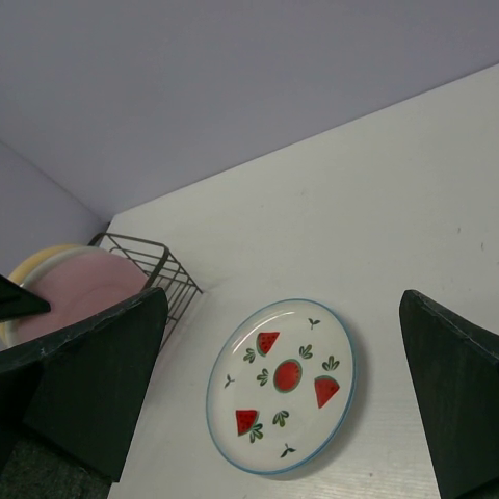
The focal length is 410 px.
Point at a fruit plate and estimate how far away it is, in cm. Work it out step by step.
Position in the image: (283, 385)
Opposite edges: (240, 468), (321, 306)
Size in pixels = √((321 - 240)² + (468 - 306)²) = 181 px
Real size ≈ 20.5 cm
Depth = focal length · real size / size in pixels = 410 · 20.5 / 181 = 46.4 cm
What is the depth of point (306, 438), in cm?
42.8
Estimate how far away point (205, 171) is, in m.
0.876
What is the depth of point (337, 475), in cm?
39.8
